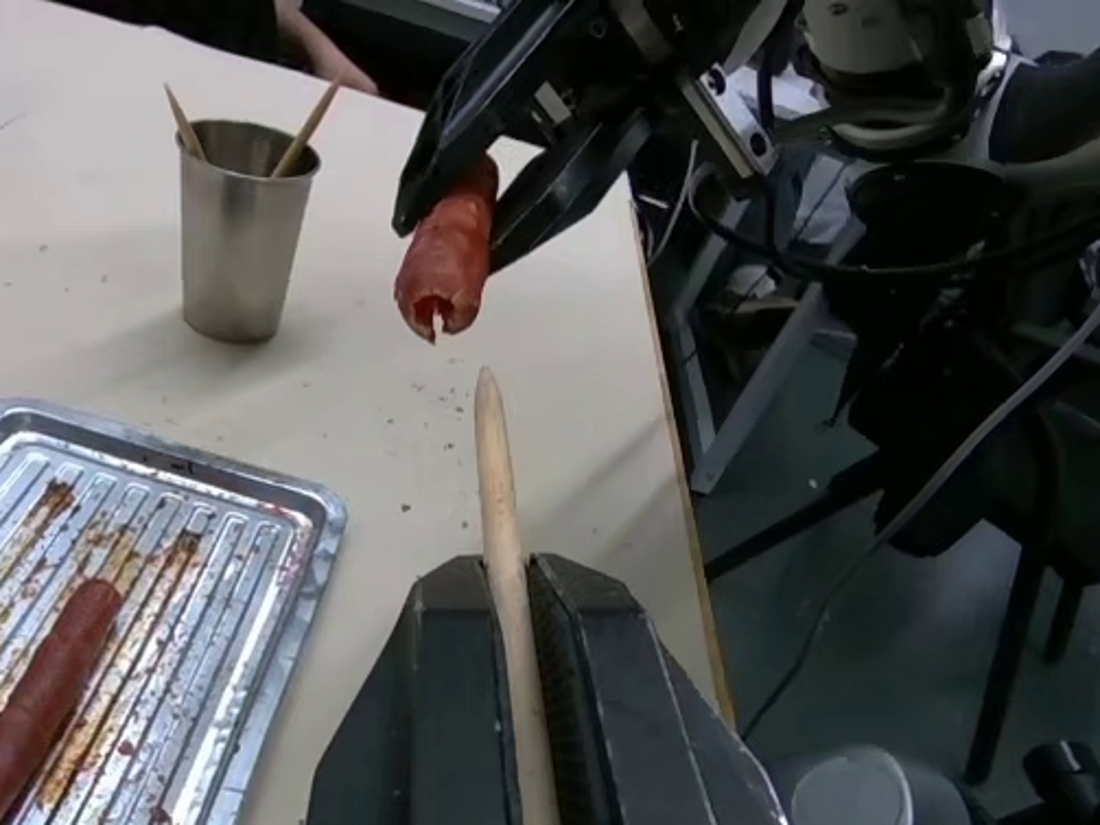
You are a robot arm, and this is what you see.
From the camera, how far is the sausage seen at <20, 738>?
24.4 cm
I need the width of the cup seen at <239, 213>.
5.4 cm
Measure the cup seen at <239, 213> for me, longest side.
10.2 cm
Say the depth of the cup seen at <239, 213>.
38.9 cm
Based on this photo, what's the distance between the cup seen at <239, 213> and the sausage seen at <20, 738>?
25.0 cm
